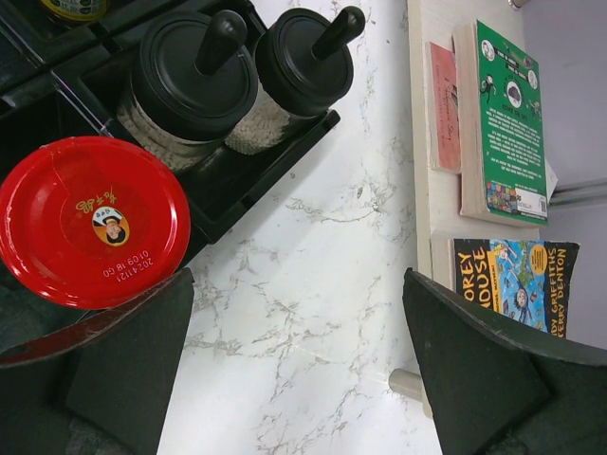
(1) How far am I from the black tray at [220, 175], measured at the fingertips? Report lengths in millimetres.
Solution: The separation between the fingertips and the black tray at [220, 175] measures 181mm.
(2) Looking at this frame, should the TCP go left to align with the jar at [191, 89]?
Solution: Yes.
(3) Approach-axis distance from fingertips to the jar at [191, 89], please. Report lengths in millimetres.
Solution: Ignoring sideways offset, the jar at [191, 89] is ahead of the fingertips along the gripper's axis by 90mm.
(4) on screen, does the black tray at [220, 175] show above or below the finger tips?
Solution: In the photo, the black tray at [220, 175] is above the finger tips.
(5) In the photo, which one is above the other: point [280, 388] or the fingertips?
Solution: In the photo, the fingertips are above point [280, 388].
